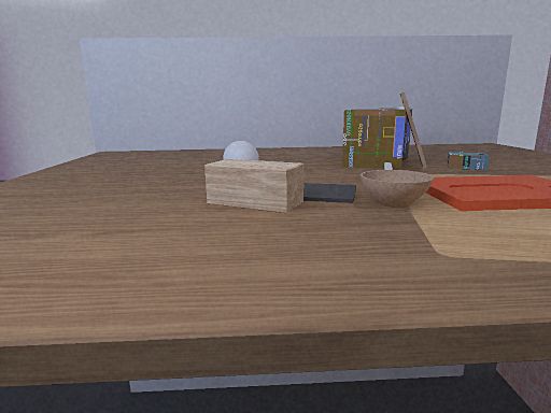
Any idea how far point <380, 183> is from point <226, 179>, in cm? 18.0
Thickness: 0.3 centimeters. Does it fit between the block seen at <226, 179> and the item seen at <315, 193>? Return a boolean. true
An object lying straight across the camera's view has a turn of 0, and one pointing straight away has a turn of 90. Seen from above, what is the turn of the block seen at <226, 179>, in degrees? 26
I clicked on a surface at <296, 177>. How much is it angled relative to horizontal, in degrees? 90
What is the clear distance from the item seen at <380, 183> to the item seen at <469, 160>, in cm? 25.5
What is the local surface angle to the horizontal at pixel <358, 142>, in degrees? 90
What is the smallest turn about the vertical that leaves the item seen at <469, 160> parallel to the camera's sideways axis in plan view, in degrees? 20
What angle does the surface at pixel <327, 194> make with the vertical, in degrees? 88
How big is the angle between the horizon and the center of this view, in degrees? 16
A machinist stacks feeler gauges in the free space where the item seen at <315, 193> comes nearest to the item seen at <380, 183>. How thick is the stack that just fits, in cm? 1.9
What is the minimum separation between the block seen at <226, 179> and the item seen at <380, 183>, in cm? 6.9
